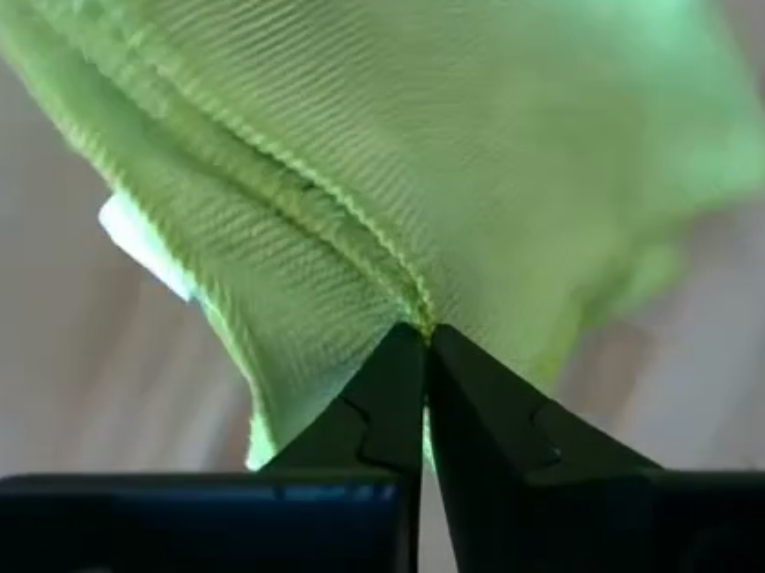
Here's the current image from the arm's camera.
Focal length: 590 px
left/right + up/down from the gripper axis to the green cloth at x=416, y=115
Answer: 0.1 inches left / 1.5 inches up
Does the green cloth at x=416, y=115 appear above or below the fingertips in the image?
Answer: above
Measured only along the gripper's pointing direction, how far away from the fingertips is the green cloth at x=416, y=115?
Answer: 1.7 inches
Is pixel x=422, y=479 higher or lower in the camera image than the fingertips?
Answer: lower
